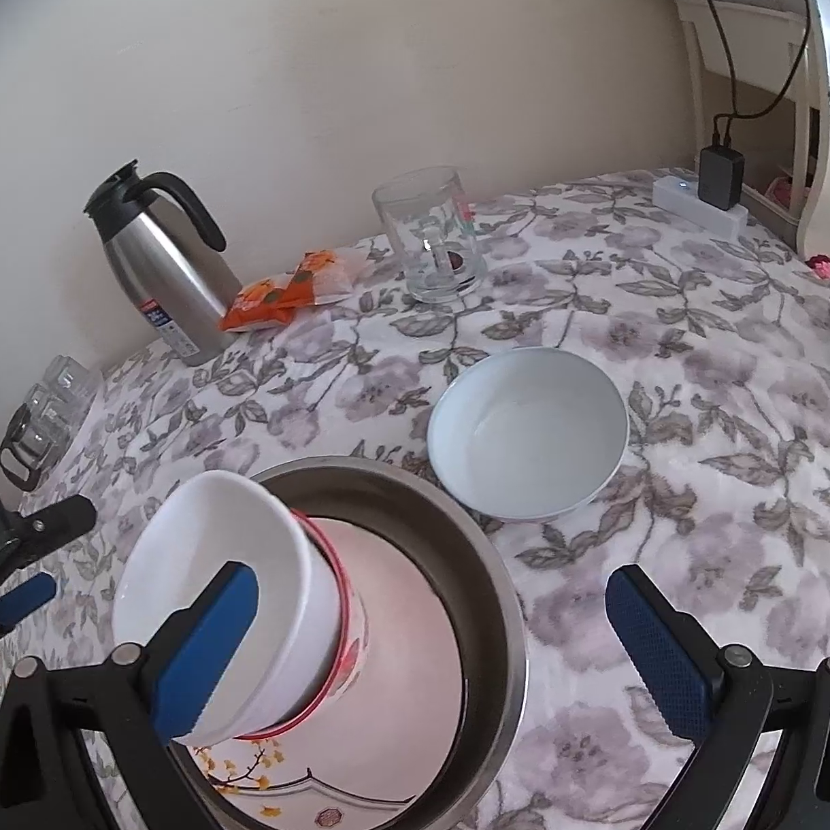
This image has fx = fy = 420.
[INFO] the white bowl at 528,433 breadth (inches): 4.5
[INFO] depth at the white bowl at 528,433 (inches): 10.1
